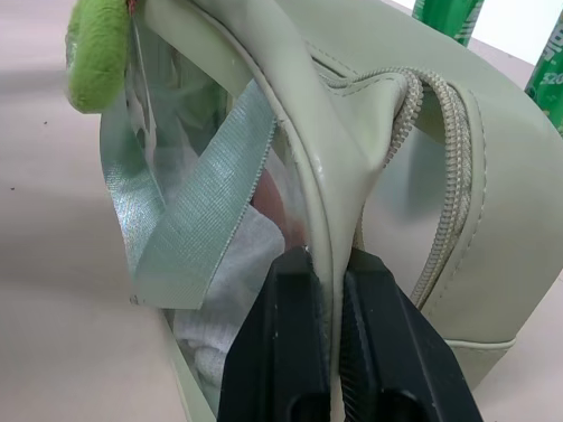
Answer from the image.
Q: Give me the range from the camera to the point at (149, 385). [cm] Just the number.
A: 20.0
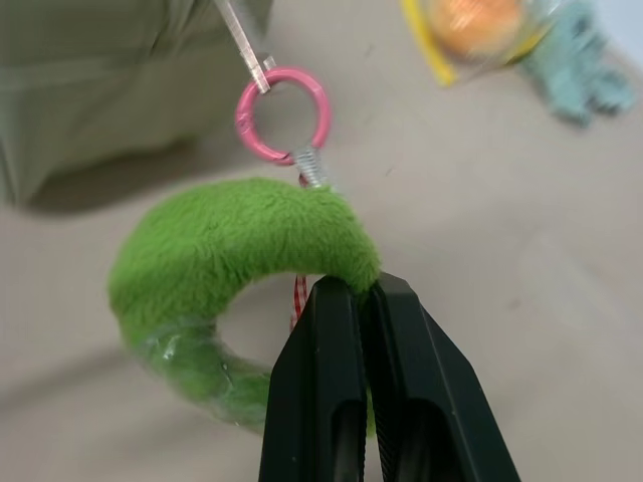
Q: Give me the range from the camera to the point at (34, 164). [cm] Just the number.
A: 15.2
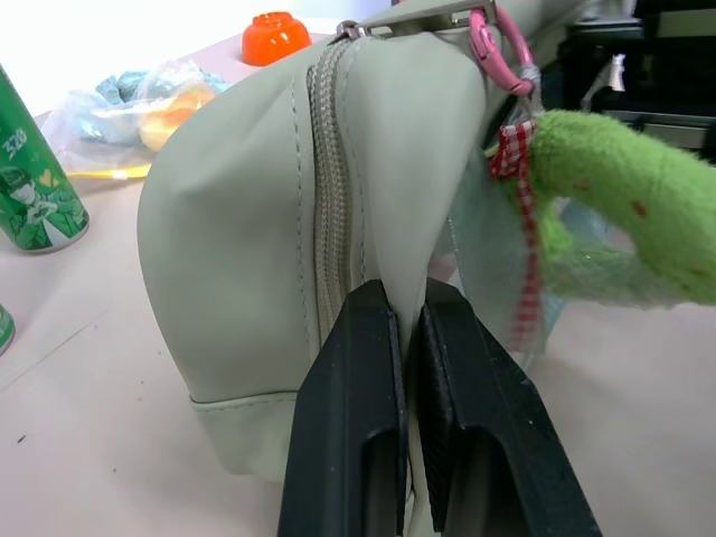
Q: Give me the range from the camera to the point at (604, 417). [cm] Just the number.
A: 20.2
